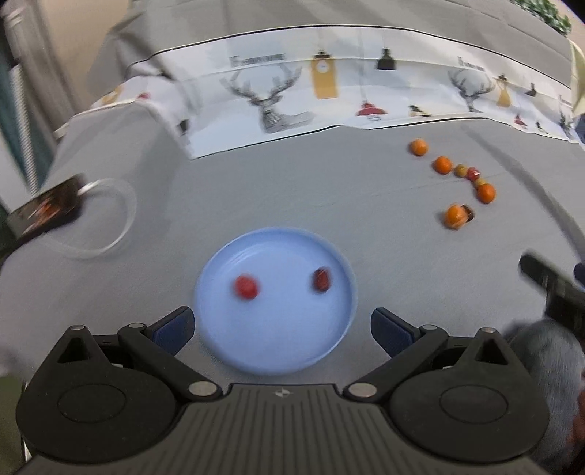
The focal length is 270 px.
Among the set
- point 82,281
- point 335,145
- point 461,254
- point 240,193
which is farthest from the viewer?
point 335,145

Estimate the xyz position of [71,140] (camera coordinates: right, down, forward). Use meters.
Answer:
(-0.389, -0.188, 0.354)

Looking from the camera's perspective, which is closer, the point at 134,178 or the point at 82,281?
the point at 82,281

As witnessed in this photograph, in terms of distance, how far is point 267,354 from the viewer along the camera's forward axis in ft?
0.970

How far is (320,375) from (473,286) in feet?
0.844

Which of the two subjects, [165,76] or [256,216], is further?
[165,76]

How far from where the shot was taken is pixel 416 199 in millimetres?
432

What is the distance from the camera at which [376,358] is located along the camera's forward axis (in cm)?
29.1

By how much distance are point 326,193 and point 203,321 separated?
0.282 m

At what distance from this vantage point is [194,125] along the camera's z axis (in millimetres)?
563

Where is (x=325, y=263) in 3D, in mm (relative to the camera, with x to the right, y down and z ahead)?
(54, 26, 358)

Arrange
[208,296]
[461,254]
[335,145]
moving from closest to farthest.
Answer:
[208,296] → [461,254] → [335,145]

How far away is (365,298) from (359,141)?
0.349m

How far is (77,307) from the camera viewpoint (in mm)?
211

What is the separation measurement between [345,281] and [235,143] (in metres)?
0.392

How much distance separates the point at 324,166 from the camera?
0.491m

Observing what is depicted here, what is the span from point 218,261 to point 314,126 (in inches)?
15.03

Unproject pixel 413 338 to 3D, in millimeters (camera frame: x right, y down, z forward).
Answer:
(50, 37, 93)

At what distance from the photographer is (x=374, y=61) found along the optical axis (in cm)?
53.9

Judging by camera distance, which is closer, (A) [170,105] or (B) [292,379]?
(B) [292,379]

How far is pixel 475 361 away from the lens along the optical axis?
6.3 centimetres

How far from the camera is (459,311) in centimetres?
30.9

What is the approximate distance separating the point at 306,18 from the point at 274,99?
0.746 ft
